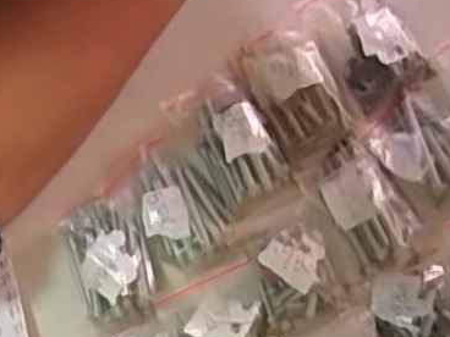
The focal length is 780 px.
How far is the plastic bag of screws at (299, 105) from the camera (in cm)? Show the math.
Edges: (262, 33), (326, 149)
Actual span ≈ 6.3 cm
Span in pixels = √((326 - 262)² + (149 - 33)²) = 132 px
Distance = focal length × actual span / span in pixels = 780 × 6.3 / 132 = 37.2 cm
